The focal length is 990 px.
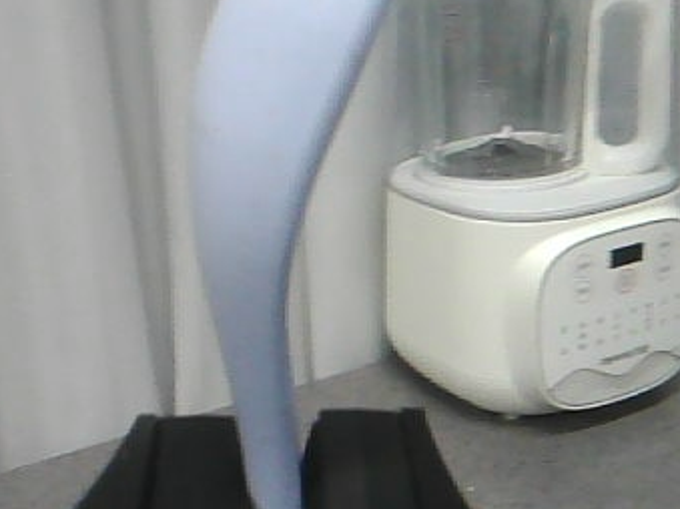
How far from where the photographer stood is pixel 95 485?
0.10 metres

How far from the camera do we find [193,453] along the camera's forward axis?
0.11 metres

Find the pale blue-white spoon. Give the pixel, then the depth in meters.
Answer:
[271,175], 0.090 meters

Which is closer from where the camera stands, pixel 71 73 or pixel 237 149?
pixel 237 149

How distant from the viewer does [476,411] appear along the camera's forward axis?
78.4 cm

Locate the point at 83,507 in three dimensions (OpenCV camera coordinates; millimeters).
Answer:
(-24, 24, 94)

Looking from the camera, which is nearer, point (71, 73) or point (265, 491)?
point (265, 491)

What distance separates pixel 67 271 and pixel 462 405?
32.2 centimetres

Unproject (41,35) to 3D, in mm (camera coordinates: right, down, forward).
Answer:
(-205, -151, 670)

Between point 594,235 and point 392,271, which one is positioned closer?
point 594,235

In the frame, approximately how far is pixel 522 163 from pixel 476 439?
0.21 metres

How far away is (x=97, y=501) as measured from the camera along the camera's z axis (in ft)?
0.31

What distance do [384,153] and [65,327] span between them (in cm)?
28.7

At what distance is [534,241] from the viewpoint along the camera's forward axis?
0.69 meters

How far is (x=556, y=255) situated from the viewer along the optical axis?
691mm

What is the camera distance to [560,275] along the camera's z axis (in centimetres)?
69.6

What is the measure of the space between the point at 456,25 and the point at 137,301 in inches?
12.42

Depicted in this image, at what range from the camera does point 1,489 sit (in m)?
0.71
